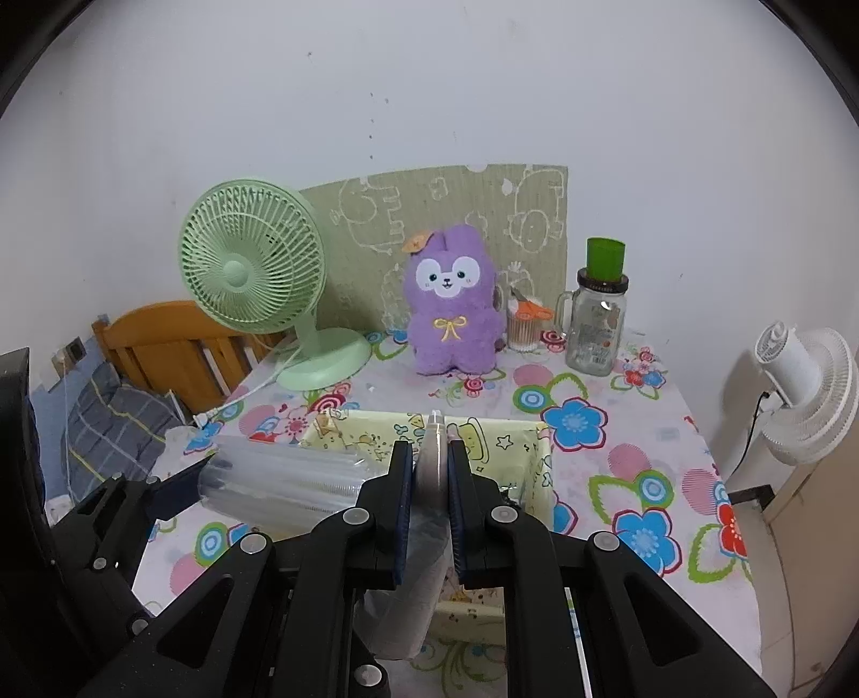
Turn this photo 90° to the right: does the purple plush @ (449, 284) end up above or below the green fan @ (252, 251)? below
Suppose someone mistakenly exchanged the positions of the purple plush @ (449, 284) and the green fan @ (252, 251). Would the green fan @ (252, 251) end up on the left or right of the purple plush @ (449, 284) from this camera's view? right
